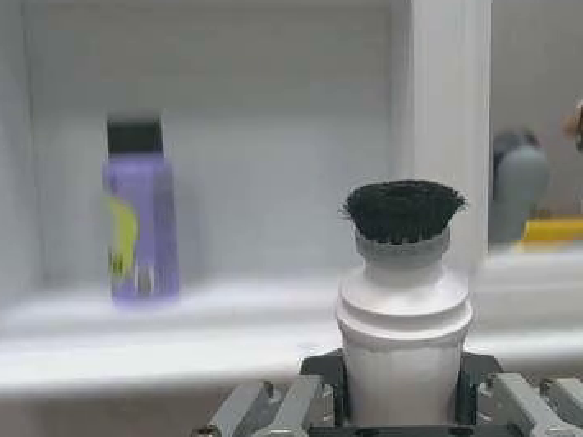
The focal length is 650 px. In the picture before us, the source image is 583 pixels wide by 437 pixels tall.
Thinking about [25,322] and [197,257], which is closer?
[25,322]

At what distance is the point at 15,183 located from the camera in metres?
0.445

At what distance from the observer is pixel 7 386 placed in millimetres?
377

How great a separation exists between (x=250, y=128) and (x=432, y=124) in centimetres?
15.1

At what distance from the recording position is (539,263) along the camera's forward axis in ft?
1.351

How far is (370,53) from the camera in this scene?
477 mm

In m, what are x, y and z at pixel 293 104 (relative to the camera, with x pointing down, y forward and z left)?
(-0.085, 0.484, -0.002)

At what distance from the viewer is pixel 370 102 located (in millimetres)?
484

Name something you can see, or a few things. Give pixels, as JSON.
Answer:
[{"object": "white shampoo", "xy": [406, 319]}]

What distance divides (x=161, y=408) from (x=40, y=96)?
245 millimetres

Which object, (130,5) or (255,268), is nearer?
(130,5)

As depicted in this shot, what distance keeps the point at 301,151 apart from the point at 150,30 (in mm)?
136

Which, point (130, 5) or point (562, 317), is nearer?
point (562, 317)

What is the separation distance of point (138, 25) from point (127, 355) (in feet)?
0.752

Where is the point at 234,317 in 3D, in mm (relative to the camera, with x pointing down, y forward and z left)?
(64, 425, 36)

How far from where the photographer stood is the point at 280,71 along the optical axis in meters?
0.480

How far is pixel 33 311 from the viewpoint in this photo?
1.390 ft

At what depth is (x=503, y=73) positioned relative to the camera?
1.388 feet
